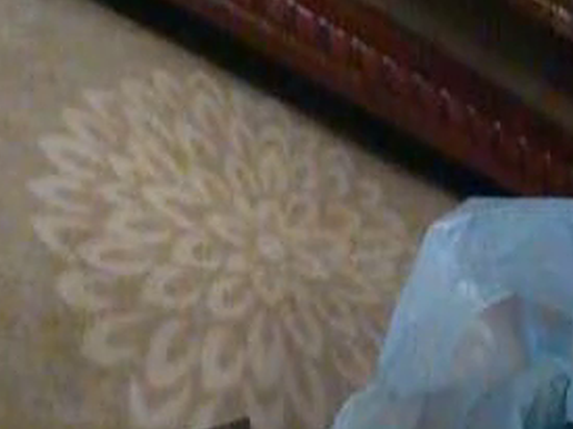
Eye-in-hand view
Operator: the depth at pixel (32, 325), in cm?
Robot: 53 cm
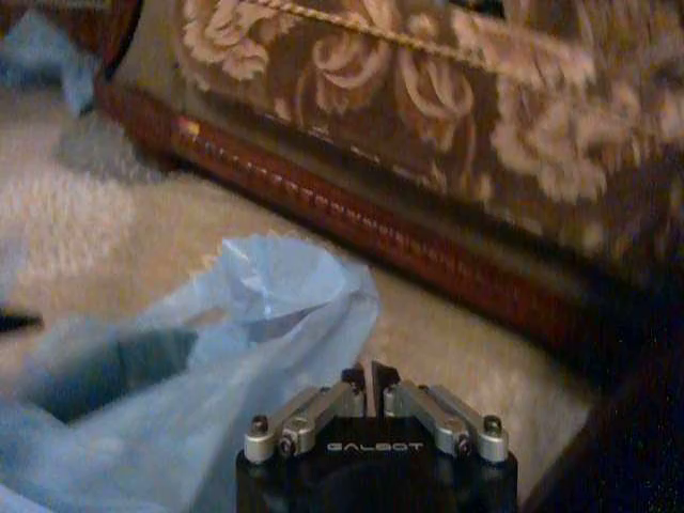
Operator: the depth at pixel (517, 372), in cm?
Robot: 78 cm
